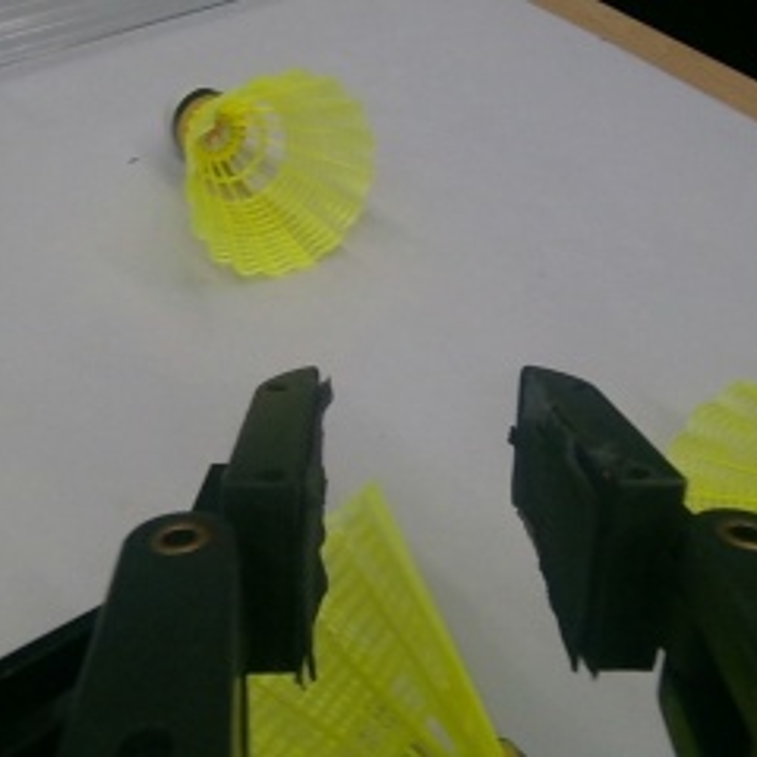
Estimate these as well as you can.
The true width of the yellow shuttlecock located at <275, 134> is 62 millimetres.
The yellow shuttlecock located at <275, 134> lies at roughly 238 millimetres from the camera.
